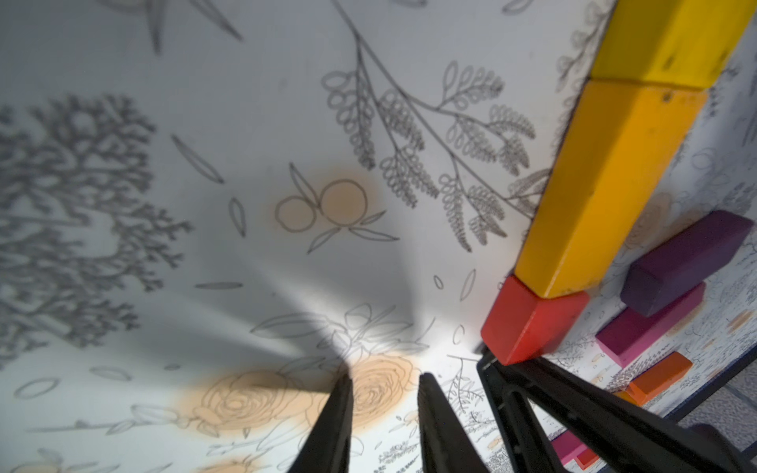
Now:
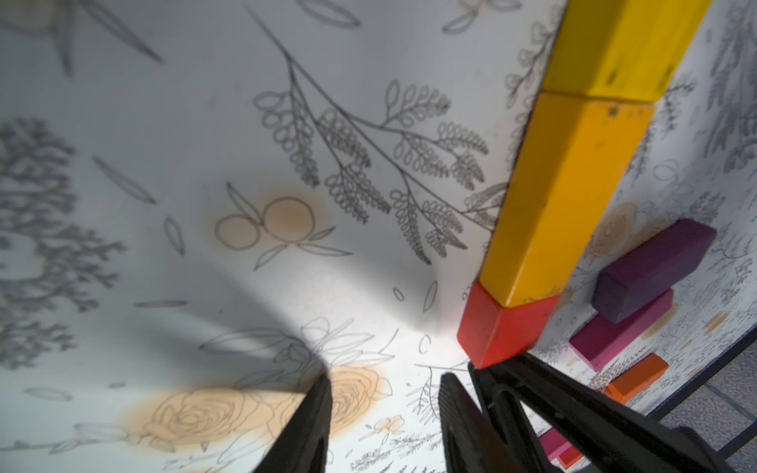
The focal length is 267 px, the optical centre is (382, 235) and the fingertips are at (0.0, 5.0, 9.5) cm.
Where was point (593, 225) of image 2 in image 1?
[636, 211]
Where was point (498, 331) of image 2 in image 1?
[532, 323]
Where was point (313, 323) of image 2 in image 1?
[357, 309]
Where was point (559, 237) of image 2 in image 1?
[603, 223]
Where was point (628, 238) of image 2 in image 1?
[661, 229]
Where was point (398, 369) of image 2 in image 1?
[432, 360]
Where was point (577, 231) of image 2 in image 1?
[620, 221]
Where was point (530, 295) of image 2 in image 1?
[568, 286]
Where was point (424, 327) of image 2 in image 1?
[459, 317]
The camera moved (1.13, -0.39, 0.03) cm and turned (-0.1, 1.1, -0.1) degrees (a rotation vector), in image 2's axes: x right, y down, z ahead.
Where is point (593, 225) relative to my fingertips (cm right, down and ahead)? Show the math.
Same point in image 1: (636, 211)
Lens distortion: small
Corrected for the turn = (636, 211) rotated by (0.1, -1.1, 0.1) degrees = (626, 211)
Parallax in x = 626 - 593 = 33 px
Pixels from centre = 626 - 382 = 244 px
Depth = (focal length × move right - pixels from centre × move ahead) / parallax = (267 × 1.13 - 244 × 0.03) / 33 = (301.71 - 7.32) / 33 = 294.39 / 33 = 8.9 cm
Right of the camera = (x - centre x) × depth / focal length = (593 - 382) × 8.9 / 267 = 7.0 cm
Down from the camera = (y - centre y) × depth / focal length = (225 - 235) × 8.9 / 267 = -0.3 cm
From the fingertips = (right, down, depth) - fingertips = (7.0, -0.3, 8.9) - (0.0, 5.0, 9.5) = (7.0, -5.3, -0.6) cm
Between the fingers? no
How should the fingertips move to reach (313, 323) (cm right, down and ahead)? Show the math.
Same point in image 1: (357, 309)
Lens distortion: small
Corrected for the turn = (357, 309) rotated by (0.1, -1.1, 0.1) degrees = (352, 309)
Parallax in x = 352 - 313 = 39 px
Pixels from centre = 352 - 382 = -30 px
Depth = (focal length × move right - pixels from centre × move ahead) / parallax = (267 × 1.13 - (-30) × 0.03) / 39 = (301.71 - (-0.9)) / 39 = 302.61 / 39 = 7.8 cm
Right of the camera ≈ -2.0 cm
Down from the camera ≈ 2.4 cm
From the fingertips = (right, down, depth) - fingertips = (-2.0, 2.4, 7.8) - (0.0, 5.0, 9.5) = (-2.0, -2.6, -1.7) cm
Between the fingers? no
